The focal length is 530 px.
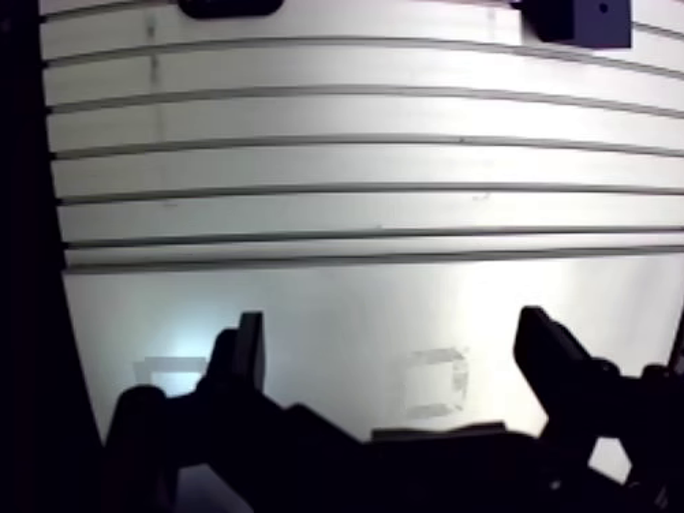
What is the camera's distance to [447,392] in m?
0.62

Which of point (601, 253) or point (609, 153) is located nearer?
point (609, 153)

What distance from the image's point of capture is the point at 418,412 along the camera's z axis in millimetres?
630

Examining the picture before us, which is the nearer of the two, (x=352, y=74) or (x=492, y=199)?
(x=352, y=74)

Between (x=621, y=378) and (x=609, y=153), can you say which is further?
(x=609, y=153)

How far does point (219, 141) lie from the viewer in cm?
50.8

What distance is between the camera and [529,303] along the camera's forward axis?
1.964 ft

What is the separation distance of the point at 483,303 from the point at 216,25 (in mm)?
418

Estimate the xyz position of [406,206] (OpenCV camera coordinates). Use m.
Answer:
(0.068, -0.052, 0.548)

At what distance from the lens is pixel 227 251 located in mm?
542

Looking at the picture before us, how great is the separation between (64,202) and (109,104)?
0.12m

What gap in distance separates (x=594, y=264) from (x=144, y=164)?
530 mm

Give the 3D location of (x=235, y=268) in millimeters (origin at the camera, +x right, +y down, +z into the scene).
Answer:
(-110, 12, 538)

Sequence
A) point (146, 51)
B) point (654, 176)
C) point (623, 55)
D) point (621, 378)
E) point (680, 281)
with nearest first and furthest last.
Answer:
point (621, 378) < point (146, 51) < point (623, 55) < point (654, 176) < point (680, 281)

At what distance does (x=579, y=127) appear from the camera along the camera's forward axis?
54.1 centimetres

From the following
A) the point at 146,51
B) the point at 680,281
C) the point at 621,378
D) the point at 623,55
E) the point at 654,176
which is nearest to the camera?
the point at 621,378

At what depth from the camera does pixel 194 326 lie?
0.55 metres

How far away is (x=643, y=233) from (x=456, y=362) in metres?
0.30

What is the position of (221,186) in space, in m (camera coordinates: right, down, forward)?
(-0.121, -0.072, 0.519)

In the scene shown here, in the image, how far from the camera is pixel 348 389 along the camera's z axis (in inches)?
23.86

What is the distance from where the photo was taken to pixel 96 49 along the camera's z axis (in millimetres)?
455

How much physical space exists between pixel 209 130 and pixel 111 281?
0.19 metres

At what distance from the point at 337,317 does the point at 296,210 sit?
125mm
